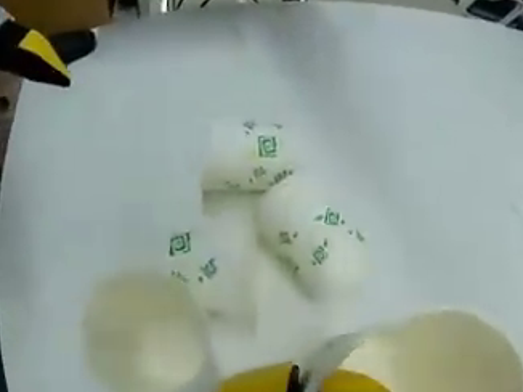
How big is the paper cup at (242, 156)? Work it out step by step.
Real size ≈ 6.9 cm
Edges: (208, 155), (293, 158)
Size in the image = sqrt((293 - 208)^2 + (158 - 155)^2) = 85 px
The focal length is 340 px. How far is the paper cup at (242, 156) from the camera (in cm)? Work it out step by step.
Distance = focal length * real size / size in the image = 340 * 6.9 / 85 = 27.6 cm
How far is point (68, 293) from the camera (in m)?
0.23
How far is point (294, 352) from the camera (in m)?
0.25
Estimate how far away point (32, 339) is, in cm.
19.8
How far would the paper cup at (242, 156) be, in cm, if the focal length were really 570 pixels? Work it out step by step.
Distance = focal length * real size / size in the image = 570 * 6.9 / 85 = 46.3 cm
